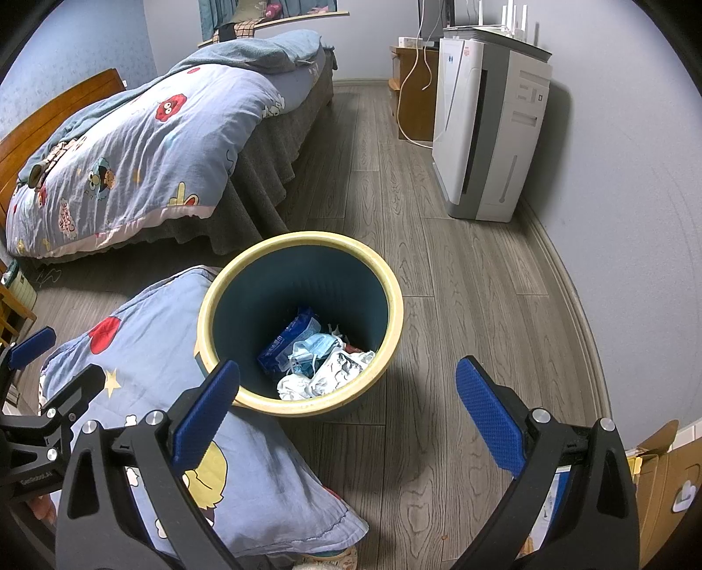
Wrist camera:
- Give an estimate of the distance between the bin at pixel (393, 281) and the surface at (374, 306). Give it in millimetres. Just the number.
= 82
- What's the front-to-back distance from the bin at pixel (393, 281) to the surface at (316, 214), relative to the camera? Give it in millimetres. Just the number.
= 518
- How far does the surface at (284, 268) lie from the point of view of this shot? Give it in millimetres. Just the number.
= 412
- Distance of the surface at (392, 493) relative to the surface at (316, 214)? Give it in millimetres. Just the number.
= 789
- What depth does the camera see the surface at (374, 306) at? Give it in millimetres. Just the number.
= 399
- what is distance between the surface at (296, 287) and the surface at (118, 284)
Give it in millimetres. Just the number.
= 805
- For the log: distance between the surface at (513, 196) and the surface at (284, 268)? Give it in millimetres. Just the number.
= 729
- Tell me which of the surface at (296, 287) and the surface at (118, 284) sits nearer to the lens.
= surface at (296, 287)
